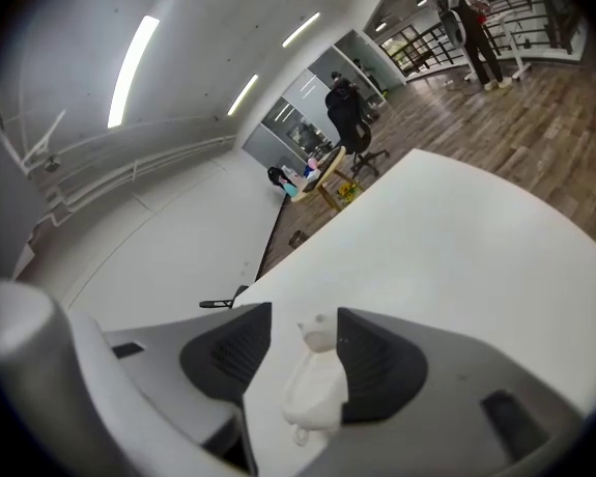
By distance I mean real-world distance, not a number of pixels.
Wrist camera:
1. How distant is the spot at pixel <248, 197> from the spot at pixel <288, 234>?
184 centimetres
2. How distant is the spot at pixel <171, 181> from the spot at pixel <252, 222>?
198 centimetres
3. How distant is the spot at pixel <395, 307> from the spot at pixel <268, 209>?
440 centimetres
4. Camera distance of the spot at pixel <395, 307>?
18 centimetres
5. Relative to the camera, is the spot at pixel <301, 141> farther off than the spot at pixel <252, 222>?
yes
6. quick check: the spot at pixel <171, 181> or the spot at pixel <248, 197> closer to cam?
the spot at pixel <171, 181>
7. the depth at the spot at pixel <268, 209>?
438 centimetres
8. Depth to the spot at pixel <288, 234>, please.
307 centimetres
